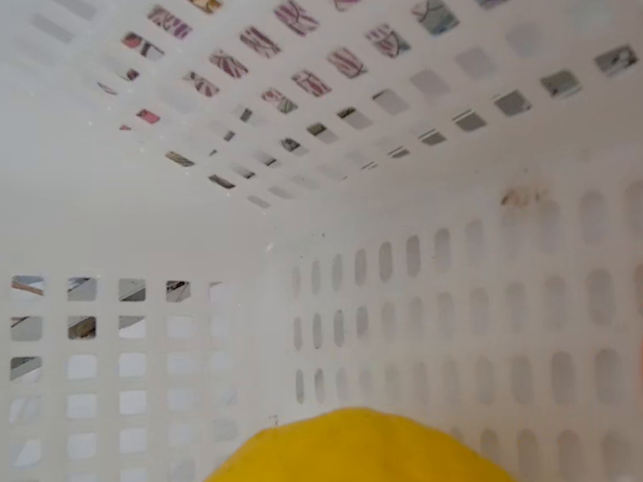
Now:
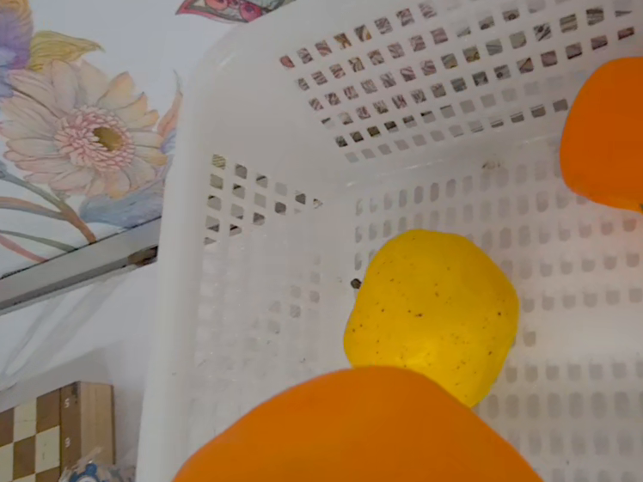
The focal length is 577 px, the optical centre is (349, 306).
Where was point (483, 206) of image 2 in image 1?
[510, 293]
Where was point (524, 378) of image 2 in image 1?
out of view
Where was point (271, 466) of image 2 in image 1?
moved
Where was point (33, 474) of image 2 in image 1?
out of view
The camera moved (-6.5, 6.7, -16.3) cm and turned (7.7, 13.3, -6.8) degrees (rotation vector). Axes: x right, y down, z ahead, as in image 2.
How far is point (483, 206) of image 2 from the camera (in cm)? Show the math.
Match in image 1: (510, 293)
Lens distortion: small, but non-square pixels can throw off triangulation
Depth ≈ 30.2 cm
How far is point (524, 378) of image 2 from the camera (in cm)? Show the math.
Match in image 1: out of view, so can't triangulate
Depth ≈ 27.4 cm
